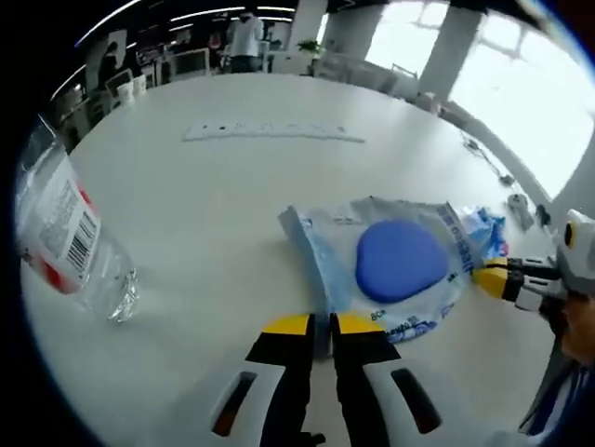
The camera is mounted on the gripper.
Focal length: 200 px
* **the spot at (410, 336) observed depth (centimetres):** 12.2
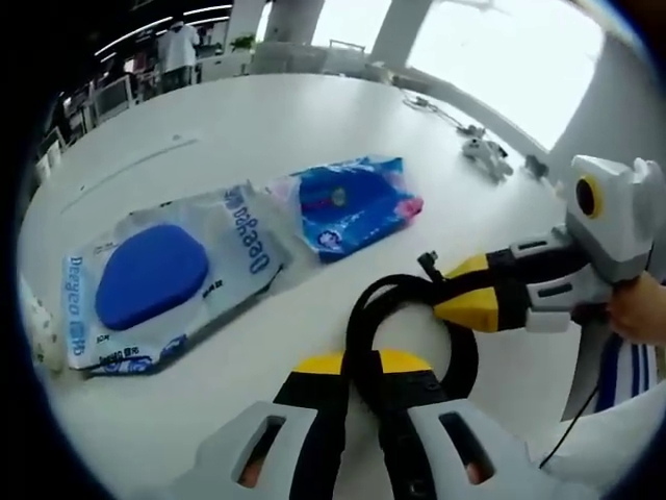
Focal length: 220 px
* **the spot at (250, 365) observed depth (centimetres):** 10.8
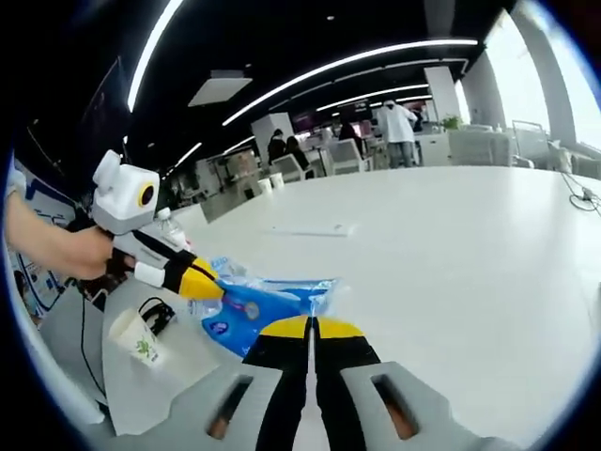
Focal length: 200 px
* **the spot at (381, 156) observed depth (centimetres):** 274.5
